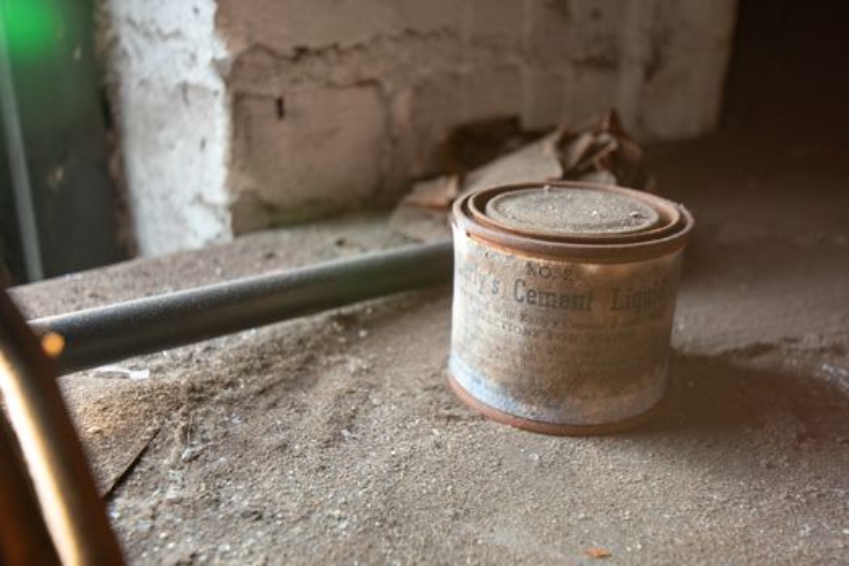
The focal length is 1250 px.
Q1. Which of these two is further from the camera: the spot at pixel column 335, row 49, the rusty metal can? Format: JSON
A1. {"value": "spot at pixel column 335, row 49"}

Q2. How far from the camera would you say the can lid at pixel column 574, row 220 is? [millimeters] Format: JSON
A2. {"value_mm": 459}

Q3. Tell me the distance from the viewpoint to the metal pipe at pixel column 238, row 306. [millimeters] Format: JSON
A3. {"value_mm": 489}

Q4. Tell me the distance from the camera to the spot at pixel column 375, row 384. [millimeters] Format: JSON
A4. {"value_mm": 488}

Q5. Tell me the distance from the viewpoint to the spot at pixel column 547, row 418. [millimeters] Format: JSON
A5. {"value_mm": 459}

